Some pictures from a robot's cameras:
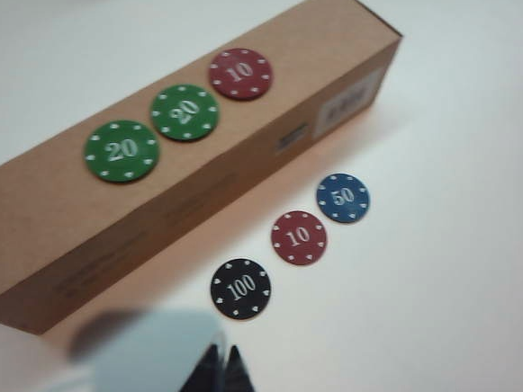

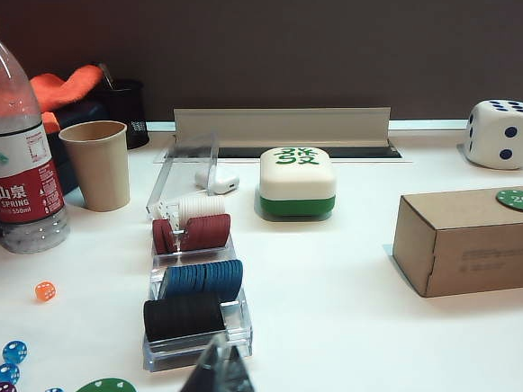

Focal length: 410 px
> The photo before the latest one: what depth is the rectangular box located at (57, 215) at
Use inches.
8.0 inches.
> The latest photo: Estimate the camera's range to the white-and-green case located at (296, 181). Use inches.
17.4 inches.
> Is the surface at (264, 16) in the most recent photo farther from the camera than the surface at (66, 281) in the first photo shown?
Yes.
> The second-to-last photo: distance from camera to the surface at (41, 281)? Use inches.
7.8 inches.
